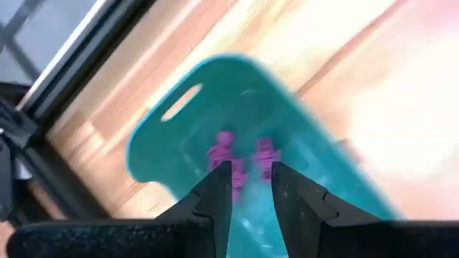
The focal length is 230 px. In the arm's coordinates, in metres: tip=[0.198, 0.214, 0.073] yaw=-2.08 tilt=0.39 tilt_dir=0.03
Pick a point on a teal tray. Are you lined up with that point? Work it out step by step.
Teal tray: pixel (301, 165)
Spot straight below the gripper: (263, 155)
Error right in the picture ~ 0.028 m
Error up in the picture ~ -0.007 m
Picture right, in the arm's axes = (cos(yaw), sin(yaw)) = (cos(-2.08), sin(-2.08)) = (-0.487, -0.873)
Picture up, in the arm's axes = (-sin(yaw), cos(yaw)) = (0.873, -0.487)
Move = error right * picture right + error up * picture up = 0.028 * (-0.487, -0.873) + (-0.007) * (0.873, -0.487) = (-0.020, -0.021) m
Goal = tip + move = (0.198, 0.214) + (-0.020, -0.021) = (0.178, 0.193) m
Distance to move = sqrt((-0.020)**2 + (-0.021)**2) = 0.029 m
Lined up (within 0.02 m)? 0.029 >= 0.02, so no
